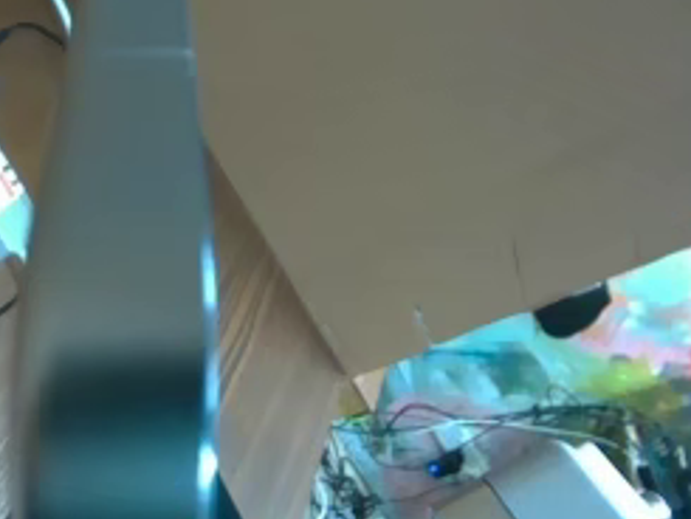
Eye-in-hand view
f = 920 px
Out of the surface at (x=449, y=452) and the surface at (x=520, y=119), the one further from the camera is the surface at (x=449, y=452).
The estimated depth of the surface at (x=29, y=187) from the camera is 686 mm.
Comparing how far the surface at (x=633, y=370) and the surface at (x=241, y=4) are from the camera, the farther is the surface at (x=633, y=370).
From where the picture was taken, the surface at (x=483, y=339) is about 2631 mm away.
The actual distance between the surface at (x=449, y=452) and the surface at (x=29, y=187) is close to 2051 mm.
